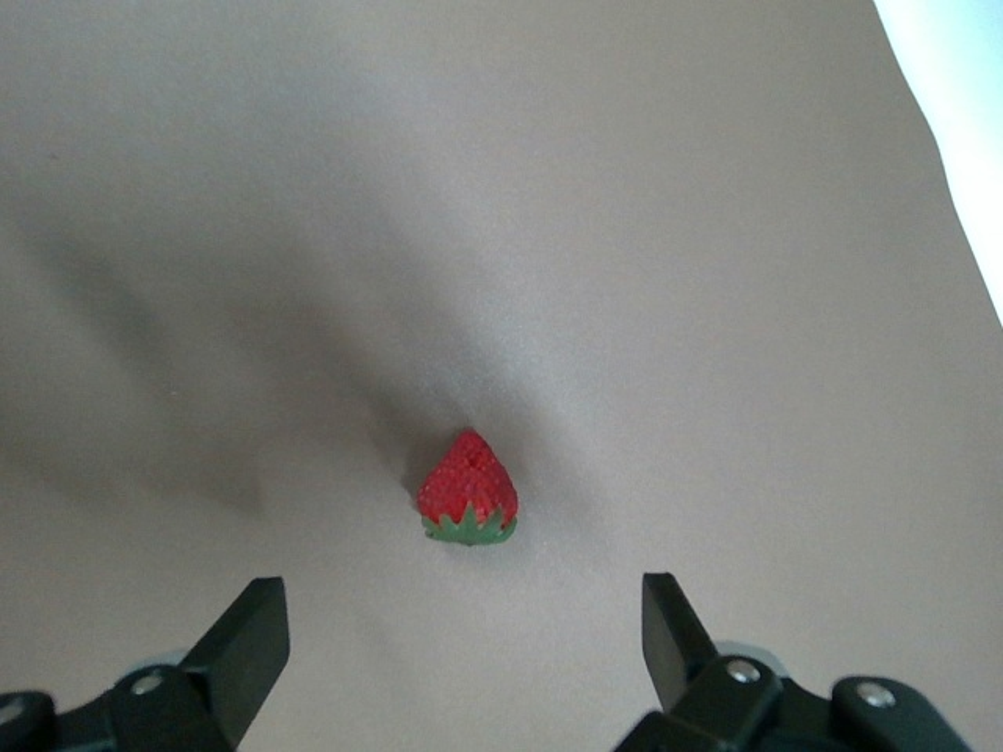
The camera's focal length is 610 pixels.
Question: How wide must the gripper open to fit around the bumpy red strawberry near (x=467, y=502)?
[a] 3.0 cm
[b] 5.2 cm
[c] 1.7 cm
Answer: a

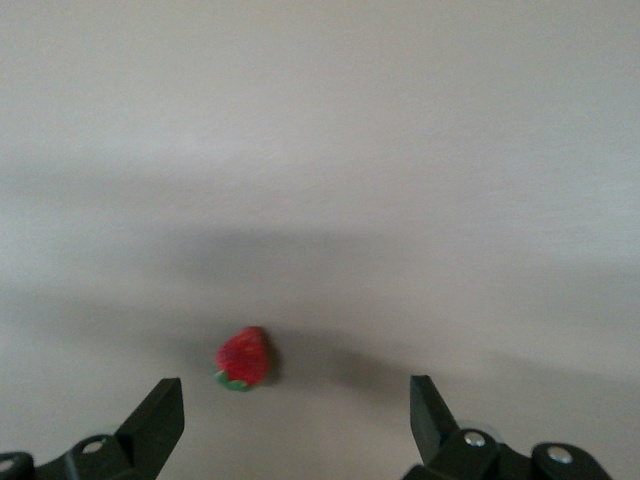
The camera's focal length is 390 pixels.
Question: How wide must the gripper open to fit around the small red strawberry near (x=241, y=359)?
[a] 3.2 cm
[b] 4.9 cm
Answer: a

